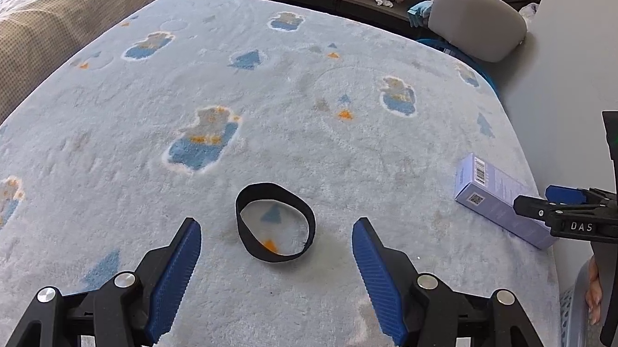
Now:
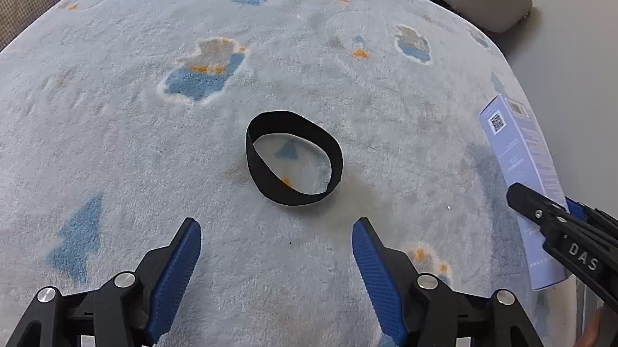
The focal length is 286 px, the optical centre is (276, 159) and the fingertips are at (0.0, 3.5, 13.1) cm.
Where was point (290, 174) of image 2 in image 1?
[272, 236]
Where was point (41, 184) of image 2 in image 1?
[66, 239]
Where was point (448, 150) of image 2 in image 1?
[423, 203]
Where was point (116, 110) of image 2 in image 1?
[128, 177]
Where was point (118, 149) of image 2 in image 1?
[130, 212]
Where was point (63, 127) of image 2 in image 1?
[82, 189]
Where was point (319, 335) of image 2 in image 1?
out of view
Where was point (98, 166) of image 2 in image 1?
[114, 226]
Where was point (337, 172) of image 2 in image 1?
[312, 234]
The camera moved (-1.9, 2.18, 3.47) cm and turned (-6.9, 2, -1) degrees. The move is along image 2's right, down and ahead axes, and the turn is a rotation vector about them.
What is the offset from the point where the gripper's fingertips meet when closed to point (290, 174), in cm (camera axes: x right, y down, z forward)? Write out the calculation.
Same point in image 1: (272, 236)
Lens distortion: small
Without the rotation = (272, 236) rotated by (6.9, -2, 1) degrees = (261, 200)
Disparity in x = 261 - 290 = -29 px
Pixels from centre = 261 - 276 = -15 px
Depth = (focal length * move right - pixels from centre * move ahead) / disparity = (286 * (-1.9) - (-15) * 3.47) / (-29) = (-543.4 - (-52.05)) / (-29) = -491.35 / (-29) = 16.9 cm
Right of the camera = (x - centre x) * depth / focal length = (290 - 276) * 16.9 / 286 = 0.8 cm
Down from the camera = (y - centre y) * depth / focal length = (174 - 159) * 16.9 / 286 = 0.9 cm
Offset = (right, down, depth) - fingertips = (0.8, 0.9, 16.9) - (0.0, 3.5, 13.1) = (0.8, -2.6, 3.8) cm
Would the fingertips close on that exact spot? no
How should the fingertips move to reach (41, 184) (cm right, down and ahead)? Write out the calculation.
Same point in image 1: (66, 239)
Lens distortion: too large to triangulate
Depth: about 13.8 cm
Right of the camera: about -15.1 cm
Down from the camera: about 1.7 cm
Offset = (right, down, depth) - fingertips = (-15.1, 1.7, 13.8) - (0.0, 3.5, 13.1) = (-15.1, -1.8, 0.7) cm
Would the fingertips close on that exact spot? no
